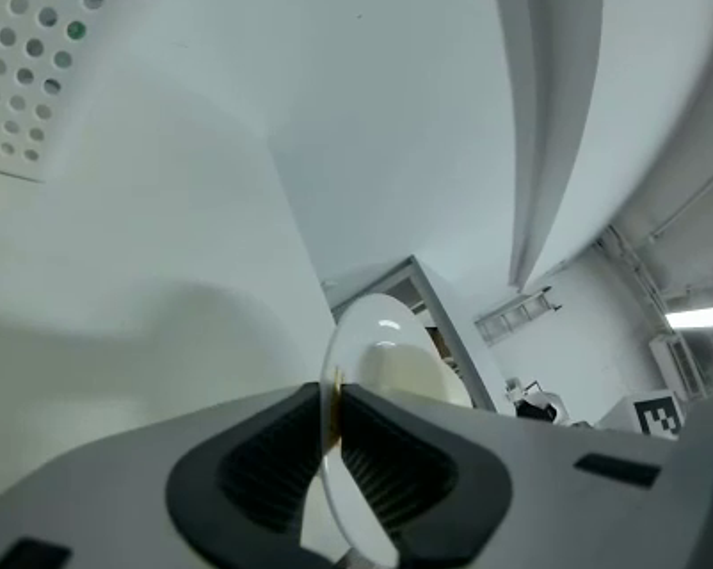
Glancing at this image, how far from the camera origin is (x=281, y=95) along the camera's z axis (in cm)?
40.3

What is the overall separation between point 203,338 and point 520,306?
4.92 meters

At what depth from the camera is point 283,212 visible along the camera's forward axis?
1.258 ft

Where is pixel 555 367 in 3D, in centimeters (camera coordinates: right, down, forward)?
(317.9, 135.6, 377.6)

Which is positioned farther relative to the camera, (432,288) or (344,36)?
(432,288)

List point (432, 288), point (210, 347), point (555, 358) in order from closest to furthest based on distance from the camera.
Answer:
point (210, 347)
point (432, 288)
point (555, 358)

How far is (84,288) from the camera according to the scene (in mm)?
118

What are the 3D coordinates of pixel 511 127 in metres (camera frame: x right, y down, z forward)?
(0.506, -0.489, 0.721)

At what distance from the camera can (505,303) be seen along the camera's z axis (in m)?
4.29

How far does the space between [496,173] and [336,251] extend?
2.272 ft

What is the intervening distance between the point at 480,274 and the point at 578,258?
3.07 m

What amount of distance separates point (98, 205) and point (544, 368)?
5108 mm

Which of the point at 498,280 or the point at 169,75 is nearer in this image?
the point at 169,75

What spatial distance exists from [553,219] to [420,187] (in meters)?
0.96

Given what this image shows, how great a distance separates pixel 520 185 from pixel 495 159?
37.6 centimetres

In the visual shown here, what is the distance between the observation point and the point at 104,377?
111mm

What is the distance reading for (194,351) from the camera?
17.1 cm

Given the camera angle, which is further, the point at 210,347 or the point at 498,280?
the point at 498,280

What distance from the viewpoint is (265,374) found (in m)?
0.21

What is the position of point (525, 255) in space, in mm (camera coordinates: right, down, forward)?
(1565, -247, 2290)

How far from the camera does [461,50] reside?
0.44 meters

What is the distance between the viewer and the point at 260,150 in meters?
0.43

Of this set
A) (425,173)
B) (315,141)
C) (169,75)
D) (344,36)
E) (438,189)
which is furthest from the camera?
(438,189)
